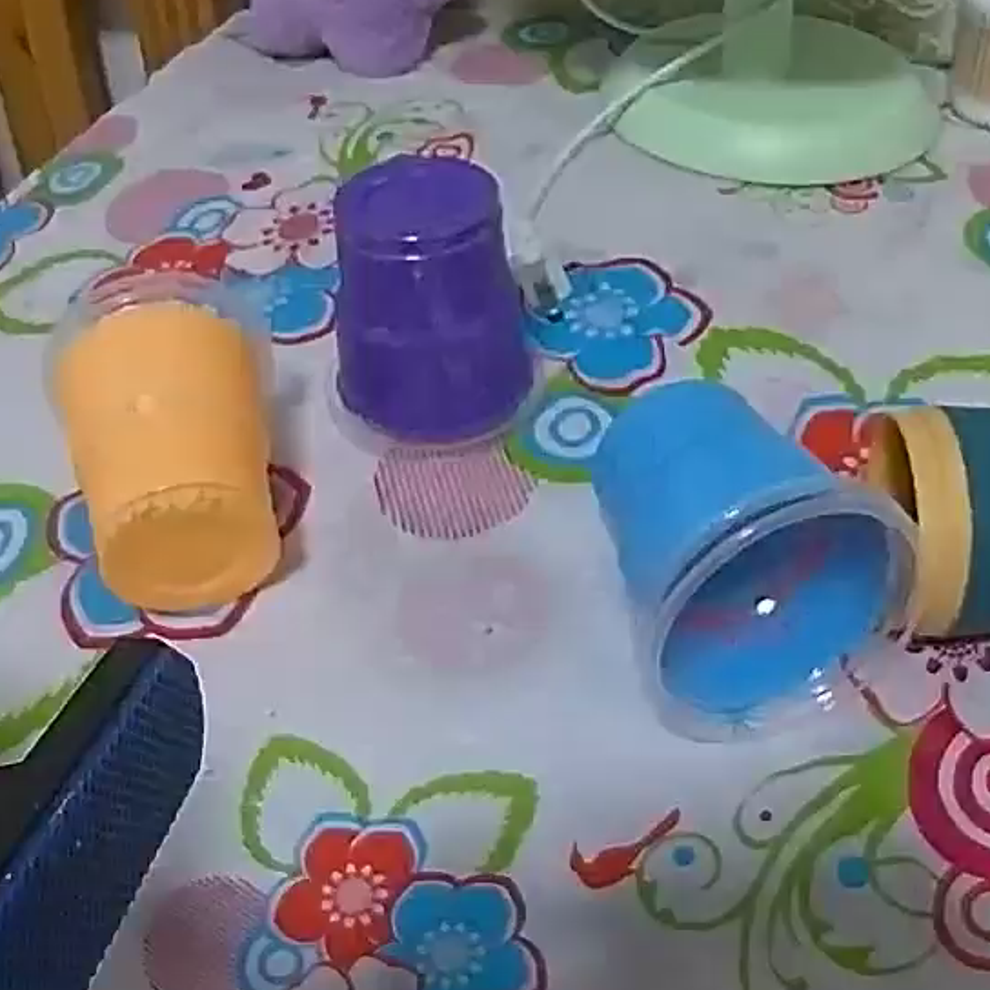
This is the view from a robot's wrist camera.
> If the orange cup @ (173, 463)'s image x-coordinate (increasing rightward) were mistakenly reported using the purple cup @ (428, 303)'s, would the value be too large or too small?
too large
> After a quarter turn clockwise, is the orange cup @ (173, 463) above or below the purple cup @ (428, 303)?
above
